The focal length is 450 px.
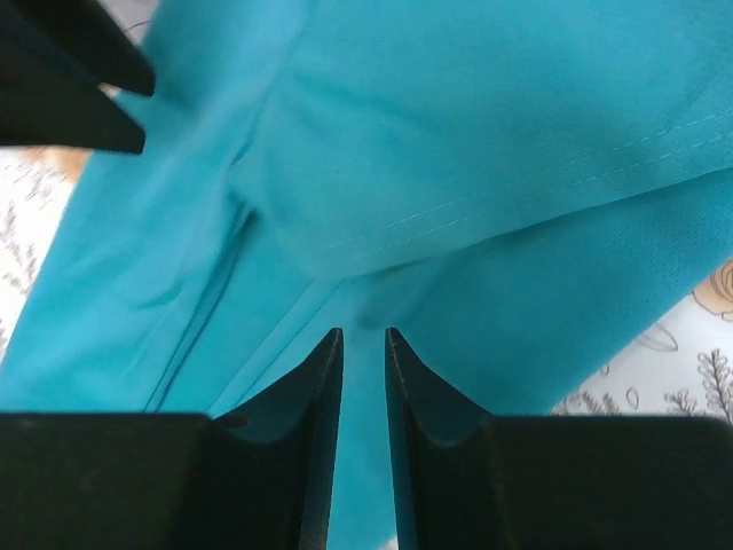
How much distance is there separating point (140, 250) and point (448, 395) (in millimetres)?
179

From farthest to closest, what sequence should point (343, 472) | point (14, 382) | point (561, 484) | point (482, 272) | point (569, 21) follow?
point (14, 382), point (343, 472), point (482, 272), point (569, 21), point (561, 484)

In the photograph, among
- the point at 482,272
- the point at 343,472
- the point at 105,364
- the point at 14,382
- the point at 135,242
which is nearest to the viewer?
the point at 482,272

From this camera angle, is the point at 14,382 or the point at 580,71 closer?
the point at 580,71

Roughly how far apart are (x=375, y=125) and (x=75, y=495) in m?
0.143

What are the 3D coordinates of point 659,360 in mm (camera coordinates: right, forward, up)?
(94, 143, -26)

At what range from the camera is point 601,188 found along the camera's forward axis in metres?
0.136

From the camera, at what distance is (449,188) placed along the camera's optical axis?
15.1cm

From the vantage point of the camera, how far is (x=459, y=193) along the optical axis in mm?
150

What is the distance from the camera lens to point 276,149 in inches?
6.47

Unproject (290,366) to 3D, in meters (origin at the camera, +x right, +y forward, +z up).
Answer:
(-0.033, 0.193, -0.037)

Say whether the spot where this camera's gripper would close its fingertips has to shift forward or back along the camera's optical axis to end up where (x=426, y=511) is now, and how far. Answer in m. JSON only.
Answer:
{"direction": "back", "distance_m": 0.089}

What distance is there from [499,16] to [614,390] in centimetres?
12.4

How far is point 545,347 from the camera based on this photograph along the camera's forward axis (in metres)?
0.155

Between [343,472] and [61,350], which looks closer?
[343,472]

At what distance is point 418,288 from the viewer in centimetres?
16.7

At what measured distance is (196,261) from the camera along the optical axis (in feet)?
0.648

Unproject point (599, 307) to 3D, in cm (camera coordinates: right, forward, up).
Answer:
(7.6, 14.6, -0.9)

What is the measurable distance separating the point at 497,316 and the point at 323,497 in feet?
0.291

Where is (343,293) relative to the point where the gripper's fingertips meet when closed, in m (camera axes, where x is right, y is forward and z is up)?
(-0.008, 0.028, 0.014)

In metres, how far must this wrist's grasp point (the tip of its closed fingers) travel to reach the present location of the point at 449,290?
0.038

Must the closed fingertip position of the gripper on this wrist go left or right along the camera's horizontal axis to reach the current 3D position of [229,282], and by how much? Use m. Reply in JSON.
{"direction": "left", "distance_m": 0.059}

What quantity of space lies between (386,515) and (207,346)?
0.108 meters

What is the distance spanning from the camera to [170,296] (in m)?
0.208

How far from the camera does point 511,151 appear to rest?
0.141m

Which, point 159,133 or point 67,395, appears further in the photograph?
point 67,395
